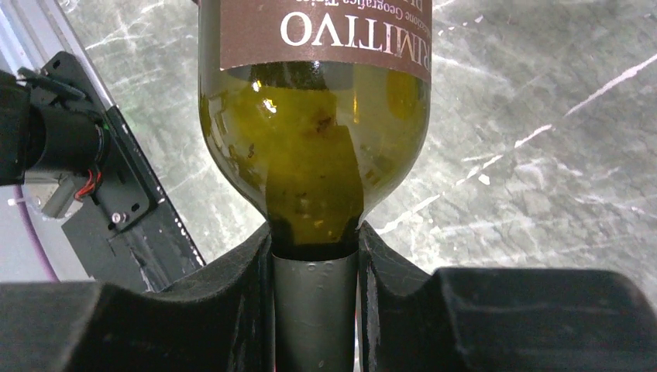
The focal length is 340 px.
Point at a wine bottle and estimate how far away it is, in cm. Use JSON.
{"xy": [313, 106], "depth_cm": 8.2}
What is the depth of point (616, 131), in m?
0.248
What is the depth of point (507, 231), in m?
0.265
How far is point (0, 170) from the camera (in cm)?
23.9
